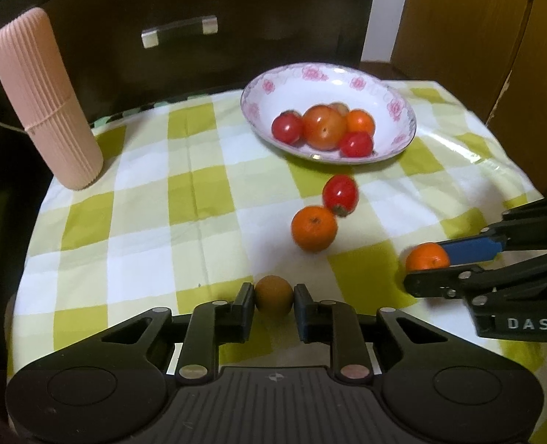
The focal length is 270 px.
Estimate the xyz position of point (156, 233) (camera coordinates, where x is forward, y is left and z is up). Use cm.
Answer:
(21.0, 9.5, -0.9)

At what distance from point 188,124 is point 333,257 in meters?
0.216

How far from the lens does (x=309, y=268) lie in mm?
197

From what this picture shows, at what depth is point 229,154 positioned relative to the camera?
263 millimetres

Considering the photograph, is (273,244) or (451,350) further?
(273,244)

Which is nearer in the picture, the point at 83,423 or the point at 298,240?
the point at 83,423

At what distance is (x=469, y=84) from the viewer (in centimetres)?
56.3

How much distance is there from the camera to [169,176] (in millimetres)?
246

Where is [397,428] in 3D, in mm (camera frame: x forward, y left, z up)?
(39, -25, -41)

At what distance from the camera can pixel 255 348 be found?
0.162 m

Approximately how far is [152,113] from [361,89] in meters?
0.266

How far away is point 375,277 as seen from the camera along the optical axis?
19.3 centimetres

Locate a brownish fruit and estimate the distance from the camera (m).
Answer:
(273,294), 0.142 m

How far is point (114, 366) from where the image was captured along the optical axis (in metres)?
0.056

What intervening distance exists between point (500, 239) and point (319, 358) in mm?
143

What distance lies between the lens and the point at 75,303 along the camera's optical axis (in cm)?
16.9

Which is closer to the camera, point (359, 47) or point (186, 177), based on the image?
point (186, 177)

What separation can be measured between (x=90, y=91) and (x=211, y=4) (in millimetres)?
192
